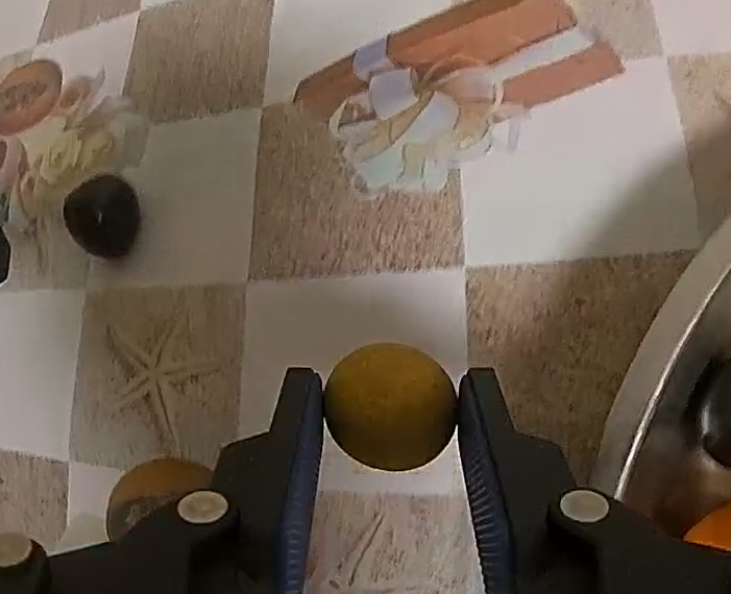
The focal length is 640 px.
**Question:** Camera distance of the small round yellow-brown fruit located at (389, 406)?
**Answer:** 11.9 cm

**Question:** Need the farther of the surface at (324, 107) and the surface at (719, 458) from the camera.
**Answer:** the surface at (324, 107)

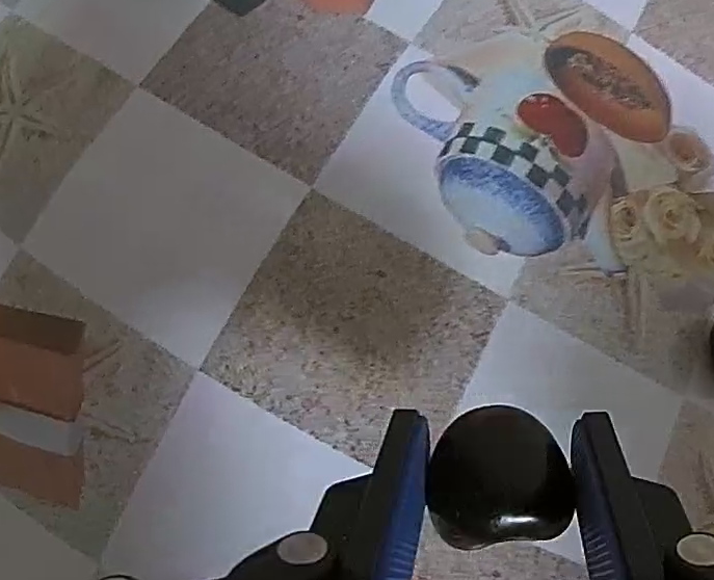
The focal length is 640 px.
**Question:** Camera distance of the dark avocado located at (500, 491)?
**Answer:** 10.4 cm

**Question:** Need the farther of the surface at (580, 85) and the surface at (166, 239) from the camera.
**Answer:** the surface at (580, 85)

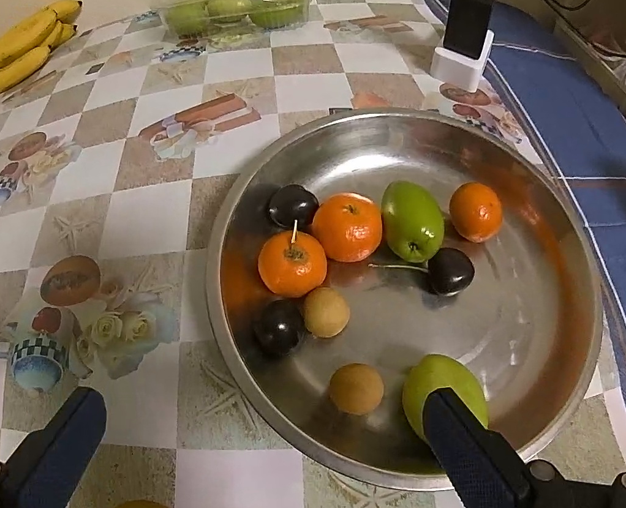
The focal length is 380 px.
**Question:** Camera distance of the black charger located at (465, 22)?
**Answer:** 27.2 cm

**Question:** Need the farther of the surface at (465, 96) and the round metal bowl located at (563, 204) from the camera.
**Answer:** the surface at (465, 96)

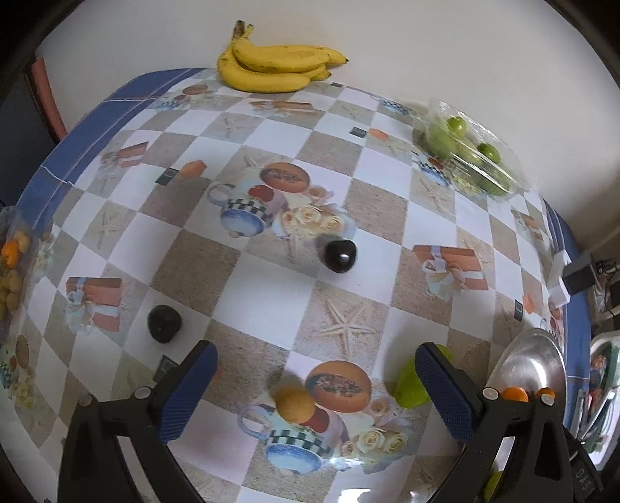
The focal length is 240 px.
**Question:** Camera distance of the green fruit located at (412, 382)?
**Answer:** 14.8 cm

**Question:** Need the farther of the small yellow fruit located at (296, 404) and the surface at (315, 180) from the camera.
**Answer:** the surface at (315, 180)

